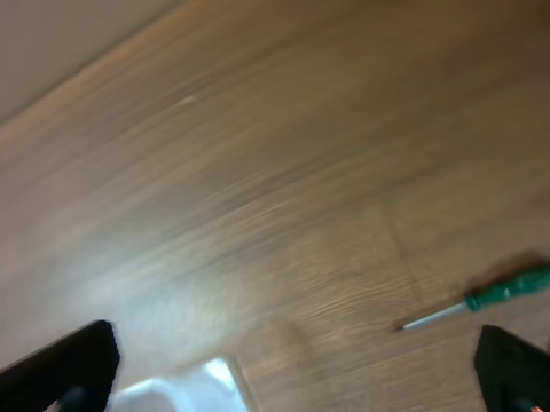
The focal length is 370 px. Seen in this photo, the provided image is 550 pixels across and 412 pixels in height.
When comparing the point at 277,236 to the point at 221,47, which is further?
the point at 221,47

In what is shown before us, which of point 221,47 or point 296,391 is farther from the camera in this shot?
point 221,47

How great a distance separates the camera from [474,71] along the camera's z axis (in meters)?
0.305

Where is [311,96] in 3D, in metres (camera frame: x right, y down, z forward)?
(0.035, -0.103, 0.349)

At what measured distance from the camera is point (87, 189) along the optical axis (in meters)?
0.421

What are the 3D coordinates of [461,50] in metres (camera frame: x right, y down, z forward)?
(0.161, -0.134, 0.310)

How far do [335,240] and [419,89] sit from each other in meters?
0.152

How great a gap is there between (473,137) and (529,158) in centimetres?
4.6

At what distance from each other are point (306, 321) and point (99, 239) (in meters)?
0.241

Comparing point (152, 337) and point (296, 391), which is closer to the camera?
point (296, 391)

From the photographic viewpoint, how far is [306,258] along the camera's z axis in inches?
13.23

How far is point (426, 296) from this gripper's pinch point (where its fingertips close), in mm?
243

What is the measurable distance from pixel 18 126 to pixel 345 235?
16.31 inches

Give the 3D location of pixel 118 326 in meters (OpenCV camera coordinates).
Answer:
(-0.161, 0.125, 0.392)

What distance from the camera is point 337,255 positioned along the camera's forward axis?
0.327 meters

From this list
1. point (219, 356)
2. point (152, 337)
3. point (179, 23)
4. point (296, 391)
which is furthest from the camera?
point (179, 23)

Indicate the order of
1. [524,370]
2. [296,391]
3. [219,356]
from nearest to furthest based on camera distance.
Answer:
[524,370] → [296,391] → [219,356]

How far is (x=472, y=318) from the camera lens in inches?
11.36

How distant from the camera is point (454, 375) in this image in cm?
28.9

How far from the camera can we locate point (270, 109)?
1.183ft

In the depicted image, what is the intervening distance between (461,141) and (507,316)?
0.146 meters

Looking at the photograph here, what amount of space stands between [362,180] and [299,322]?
13.9cm

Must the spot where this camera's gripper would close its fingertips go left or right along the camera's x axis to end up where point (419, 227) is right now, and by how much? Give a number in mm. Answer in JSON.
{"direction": "right", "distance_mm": 118}

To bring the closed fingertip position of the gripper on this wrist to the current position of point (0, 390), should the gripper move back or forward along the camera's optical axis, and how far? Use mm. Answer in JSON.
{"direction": "back", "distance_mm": 32}

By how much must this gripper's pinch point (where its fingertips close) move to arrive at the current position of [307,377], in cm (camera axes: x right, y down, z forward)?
(2.4, 11.6, 23.1)

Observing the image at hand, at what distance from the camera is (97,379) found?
0.290 feet

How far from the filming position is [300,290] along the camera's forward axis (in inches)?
13.20
